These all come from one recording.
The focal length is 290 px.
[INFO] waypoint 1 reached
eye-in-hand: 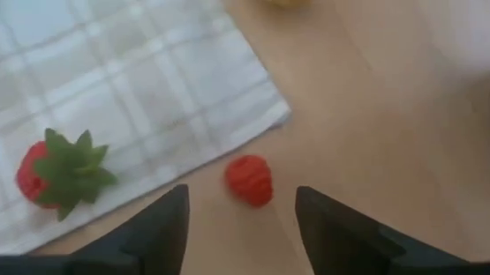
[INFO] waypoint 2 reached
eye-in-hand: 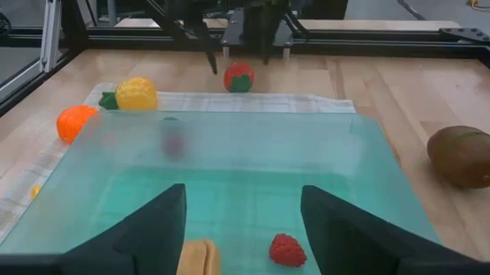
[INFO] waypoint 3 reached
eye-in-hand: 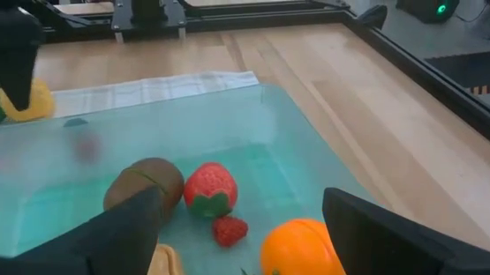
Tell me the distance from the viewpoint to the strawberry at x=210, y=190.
Roughly 21.4 cm from the viewpoint.
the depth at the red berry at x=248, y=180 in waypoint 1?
That's 14.4 cm.
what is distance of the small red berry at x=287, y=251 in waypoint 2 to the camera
About 21.1 cm from the camera.
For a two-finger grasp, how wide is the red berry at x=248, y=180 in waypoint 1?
Looks like 2.4 cm.
